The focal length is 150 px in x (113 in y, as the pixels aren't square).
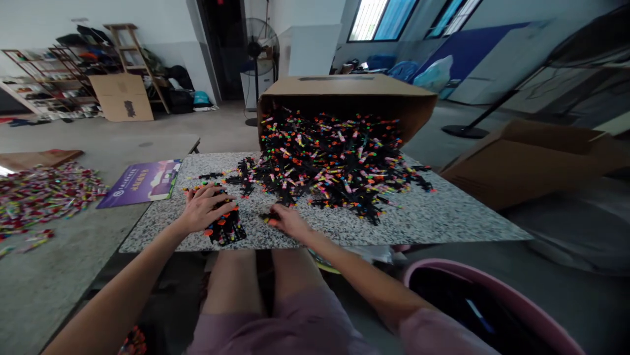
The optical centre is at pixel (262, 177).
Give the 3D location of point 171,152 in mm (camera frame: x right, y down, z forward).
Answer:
(-495, -182, 841)

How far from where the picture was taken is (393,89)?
0.51m

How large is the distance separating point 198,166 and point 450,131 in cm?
329.1

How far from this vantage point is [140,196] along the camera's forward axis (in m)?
0.57

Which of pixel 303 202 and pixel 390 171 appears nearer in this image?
pixel 303 202

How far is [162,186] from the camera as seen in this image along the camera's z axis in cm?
61.2

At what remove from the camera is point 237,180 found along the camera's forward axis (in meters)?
0.59

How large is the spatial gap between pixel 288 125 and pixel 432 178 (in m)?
0.65

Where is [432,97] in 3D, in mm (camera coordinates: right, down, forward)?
(507, -315, 458)

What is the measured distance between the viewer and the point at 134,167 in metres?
0.73

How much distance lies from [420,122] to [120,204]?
3.667 ft

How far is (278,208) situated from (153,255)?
0.27 meters

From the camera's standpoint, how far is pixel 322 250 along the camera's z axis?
333 mm

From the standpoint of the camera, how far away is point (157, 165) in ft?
2.38

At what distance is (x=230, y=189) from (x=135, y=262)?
37.5 cm

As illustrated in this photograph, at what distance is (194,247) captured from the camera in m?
0.42

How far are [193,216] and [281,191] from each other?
1.069ft

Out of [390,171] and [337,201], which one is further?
[390,171]

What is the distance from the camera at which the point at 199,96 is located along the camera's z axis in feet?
8.80

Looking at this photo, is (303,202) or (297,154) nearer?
(303,202)

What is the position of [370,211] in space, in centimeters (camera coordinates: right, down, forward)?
(33.7, 14.1, 47.8)
